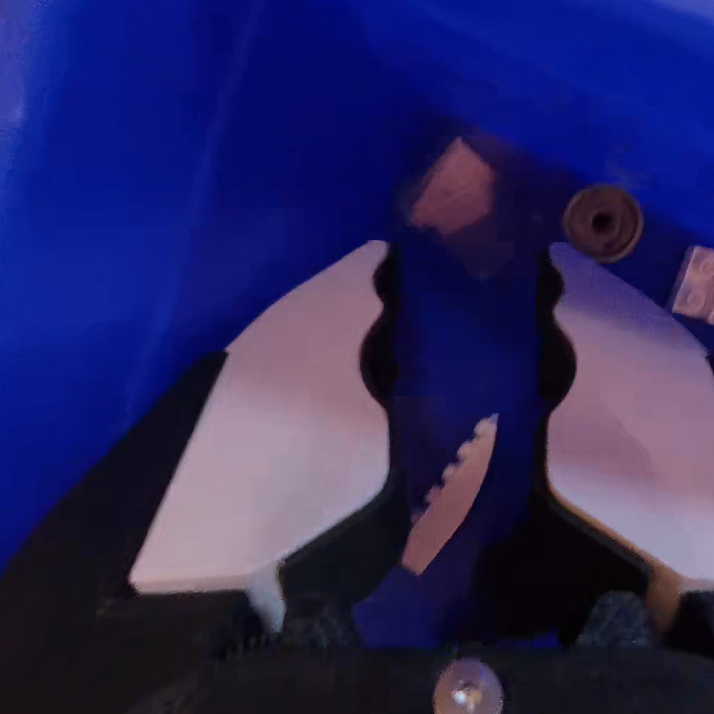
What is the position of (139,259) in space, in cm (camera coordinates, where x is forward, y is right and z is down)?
(7.9, -2.6, -1.3)

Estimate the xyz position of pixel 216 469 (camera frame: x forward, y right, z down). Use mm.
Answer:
(81, -16, 13)

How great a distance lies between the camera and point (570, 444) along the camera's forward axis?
0.250 ft

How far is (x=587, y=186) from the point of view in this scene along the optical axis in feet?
0.41

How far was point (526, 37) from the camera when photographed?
0.05 meters

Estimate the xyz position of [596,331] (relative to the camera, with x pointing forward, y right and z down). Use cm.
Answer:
(9.3, 4.0, -0.4)

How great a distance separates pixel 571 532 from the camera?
6.9 centimetres

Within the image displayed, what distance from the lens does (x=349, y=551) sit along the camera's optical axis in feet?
0.24

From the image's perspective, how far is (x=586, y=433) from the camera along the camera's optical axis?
0.08 metres

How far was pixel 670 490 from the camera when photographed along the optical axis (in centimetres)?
6.8

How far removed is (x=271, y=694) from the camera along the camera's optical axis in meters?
0.06

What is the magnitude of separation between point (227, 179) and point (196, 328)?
0.085 ft

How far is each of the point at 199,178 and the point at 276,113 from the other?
0.050ft

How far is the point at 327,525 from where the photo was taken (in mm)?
72
